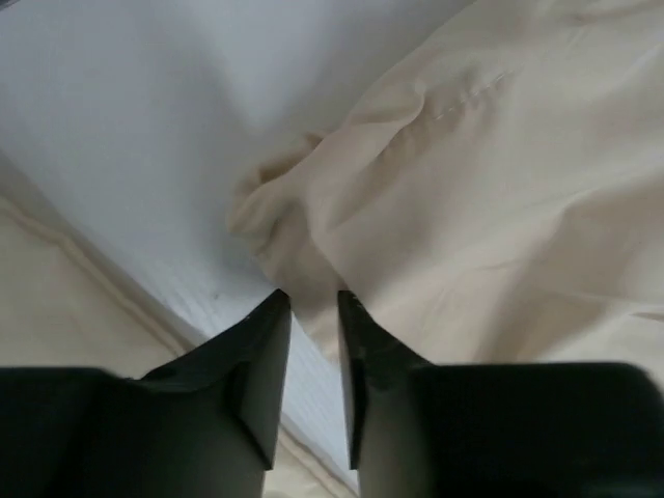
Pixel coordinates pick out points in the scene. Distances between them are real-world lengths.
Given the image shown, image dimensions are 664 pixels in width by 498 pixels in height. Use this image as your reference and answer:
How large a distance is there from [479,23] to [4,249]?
0.567ft

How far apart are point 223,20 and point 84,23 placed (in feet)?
0.125

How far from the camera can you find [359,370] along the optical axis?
7.8 centimetres

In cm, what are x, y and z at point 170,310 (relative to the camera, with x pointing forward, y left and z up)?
(15.0, 6.1, -2.1)

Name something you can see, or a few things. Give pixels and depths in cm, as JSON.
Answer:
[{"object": "cuff", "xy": [280, 208], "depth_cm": 13.9}]

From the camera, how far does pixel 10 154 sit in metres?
0.120

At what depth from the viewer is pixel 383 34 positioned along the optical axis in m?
0.131

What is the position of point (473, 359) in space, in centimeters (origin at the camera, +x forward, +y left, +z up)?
(19.1, -6.5, -4.9)

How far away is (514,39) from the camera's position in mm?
138

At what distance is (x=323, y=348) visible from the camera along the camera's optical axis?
6.61 inches

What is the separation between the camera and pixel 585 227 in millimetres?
179

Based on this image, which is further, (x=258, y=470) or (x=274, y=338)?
(x=274, y=338)

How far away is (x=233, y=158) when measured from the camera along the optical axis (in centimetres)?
13.5

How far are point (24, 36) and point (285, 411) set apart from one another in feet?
0.527

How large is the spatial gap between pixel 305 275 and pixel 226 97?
6.6 centimetres

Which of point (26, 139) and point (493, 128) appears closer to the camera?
point (26, 139)

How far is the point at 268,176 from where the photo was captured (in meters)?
0.139

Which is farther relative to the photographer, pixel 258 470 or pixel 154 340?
pixel 154 340
